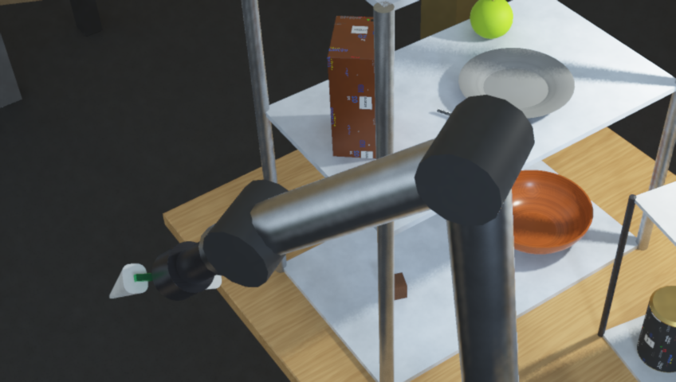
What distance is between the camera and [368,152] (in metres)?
1.27

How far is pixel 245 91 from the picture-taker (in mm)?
3284

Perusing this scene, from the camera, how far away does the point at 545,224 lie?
161.9cm

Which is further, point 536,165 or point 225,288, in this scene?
point 536,165

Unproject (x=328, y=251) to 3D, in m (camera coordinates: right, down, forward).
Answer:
(-0.015, 0.096, 1.601)

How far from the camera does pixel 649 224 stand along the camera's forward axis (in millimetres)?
1545

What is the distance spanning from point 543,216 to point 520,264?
11.1 cm

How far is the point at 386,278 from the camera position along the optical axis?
1.22 m

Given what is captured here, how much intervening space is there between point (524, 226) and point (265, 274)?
73.3 cm

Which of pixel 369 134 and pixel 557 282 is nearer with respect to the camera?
pixel 369 134

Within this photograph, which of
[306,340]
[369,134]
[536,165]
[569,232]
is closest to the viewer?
[369,134]

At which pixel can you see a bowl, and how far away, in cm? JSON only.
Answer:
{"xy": [548, 212], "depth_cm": 163.6}

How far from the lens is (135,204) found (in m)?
2.92

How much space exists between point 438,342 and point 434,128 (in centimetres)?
33.7

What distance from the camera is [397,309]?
1.51m

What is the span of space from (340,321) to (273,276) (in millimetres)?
146

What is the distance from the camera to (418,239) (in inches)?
63.48

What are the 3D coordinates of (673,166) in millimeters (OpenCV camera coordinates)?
(988, -72, 2946)
